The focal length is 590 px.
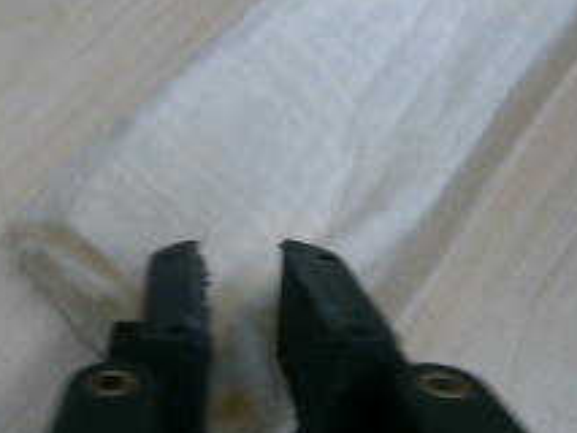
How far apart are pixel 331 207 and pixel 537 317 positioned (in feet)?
0.194

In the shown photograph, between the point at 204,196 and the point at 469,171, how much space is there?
0.261 feet

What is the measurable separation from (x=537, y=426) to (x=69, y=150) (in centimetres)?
12.5

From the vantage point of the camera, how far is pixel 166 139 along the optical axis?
12.4cm

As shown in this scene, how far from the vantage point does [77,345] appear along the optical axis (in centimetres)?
11.1

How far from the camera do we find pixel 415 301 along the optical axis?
0.464 ft

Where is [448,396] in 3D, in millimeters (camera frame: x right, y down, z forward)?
(18, 21, 71)

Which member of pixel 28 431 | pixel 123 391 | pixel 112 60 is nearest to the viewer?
pixel 123 391

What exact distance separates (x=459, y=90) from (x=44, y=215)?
0.371 feet

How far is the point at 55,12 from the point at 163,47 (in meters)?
0.034

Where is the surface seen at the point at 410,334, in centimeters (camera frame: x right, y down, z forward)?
(2.7, 2.7, 13.8)

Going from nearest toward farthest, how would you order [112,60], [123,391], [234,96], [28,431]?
[123,391] < [28,431] < [234,96] < [112,60]

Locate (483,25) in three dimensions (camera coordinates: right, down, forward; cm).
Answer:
(5.4, -5.4, 18.3)

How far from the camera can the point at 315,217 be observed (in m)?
0.122

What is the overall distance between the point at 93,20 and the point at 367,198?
9.6 centimetres

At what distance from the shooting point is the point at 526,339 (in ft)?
0.472

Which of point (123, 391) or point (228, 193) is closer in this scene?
point (123, 391)

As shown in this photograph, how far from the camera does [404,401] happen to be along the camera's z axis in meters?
0.069

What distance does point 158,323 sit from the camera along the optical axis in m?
0.074

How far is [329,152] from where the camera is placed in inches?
5.22

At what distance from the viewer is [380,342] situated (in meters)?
0.075

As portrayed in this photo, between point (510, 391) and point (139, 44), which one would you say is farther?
point (139, 44)
